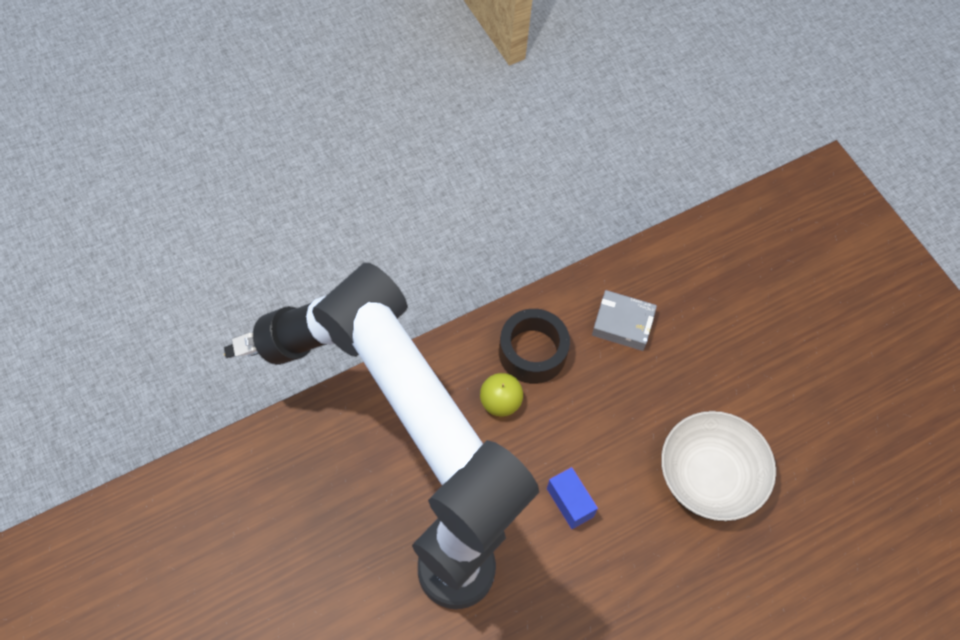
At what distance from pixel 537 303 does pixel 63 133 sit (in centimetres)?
175.5

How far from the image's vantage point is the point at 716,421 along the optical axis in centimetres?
172.0

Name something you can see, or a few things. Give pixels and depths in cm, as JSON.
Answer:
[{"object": "block", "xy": [571, 498], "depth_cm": 164.3}]

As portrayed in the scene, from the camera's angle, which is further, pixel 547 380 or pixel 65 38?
pixel 65 38

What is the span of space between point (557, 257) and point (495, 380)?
1.254 m

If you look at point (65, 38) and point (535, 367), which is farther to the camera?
point (65, 38)

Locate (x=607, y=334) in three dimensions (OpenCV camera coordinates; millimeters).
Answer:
(200, 23, 1790)

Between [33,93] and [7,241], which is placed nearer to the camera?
[7,241]

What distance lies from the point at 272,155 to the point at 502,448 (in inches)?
76.89

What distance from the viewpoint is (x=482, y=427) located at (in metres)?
1.732

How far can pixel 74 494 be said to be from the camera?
258.8cm

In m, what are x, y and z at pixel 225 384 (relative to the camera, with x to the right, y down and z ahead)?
(-0.607, 0.154, 2.725)

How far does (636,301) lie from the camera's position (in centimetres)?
180.9

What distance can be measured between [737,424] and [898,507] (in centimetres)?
26.8

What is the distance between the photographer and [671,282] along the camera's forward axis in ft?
6.102

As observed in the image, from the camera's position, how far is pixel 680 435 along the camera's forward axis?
171.1 cm

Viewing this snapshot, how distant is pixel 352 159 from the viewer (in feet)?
9.940

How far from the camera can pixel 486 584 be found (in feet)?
5.216
